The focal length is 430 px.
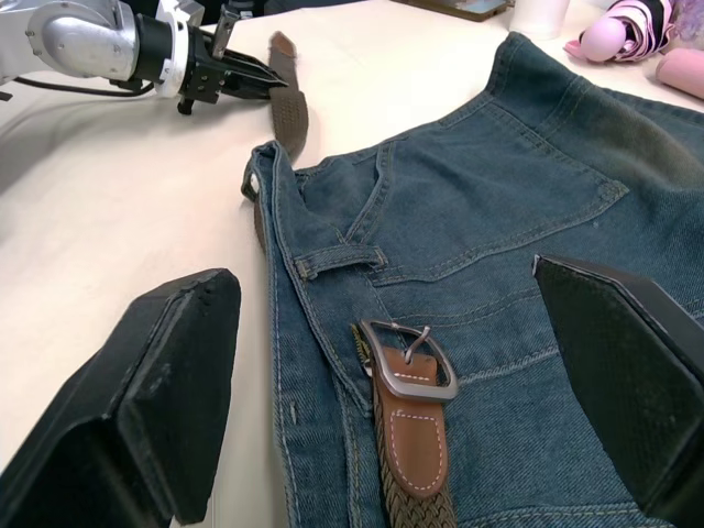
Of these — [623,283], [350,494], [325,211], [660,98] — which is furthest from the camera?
[660,98]

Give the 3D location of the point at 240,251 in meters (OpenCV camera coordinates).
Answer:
(-0.072, -0.003, 0.278)

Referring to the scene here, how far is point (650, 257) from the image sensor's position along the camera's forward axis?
0.252 meters

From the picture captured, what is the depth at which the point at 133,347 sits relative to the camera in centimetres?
6.4

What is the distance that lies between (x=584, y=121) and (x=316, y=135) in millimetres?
216

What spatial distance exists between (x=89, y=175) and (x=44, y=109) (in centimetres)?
13.9

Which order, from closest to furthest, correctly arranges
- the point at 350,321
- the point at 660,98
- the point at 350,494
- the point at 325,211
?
the point at 350,494 → the point at 350,321 → the point at 325,211 → the point at 660,98

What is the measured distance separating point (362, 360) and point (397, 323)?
0.093 feet

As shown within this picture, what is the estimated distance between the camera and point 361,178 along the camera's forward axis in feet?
1.042

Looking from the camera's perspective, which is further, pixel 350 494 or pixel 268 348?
pixel 268 348

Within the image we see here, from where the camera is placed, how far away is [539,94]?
0.356 metres

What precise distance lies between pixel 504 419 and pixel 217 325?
0.476ft

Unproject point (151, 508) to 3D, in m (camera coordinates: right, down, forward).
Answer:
(-0.030, 0.037, 0.063)

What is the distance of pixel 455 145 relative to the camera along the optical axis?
1.153 ft

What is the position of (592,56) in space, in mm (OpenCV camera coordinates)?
(261, -218, 470)

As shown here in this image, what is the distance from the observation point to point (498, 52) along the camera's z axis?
376 mm

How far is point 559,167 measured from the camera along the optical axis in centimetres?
32.3

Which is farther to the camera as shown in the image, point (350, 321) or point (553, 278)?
point (350, 321)

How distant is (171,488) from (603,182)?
0.329 m

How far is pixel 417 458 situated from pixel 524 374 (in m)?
0.070

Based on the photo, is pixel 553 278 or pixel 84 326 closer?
pixel 553 278

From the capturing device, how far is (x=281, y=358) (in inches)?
7.12

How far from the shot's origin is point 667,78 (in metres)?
0.427
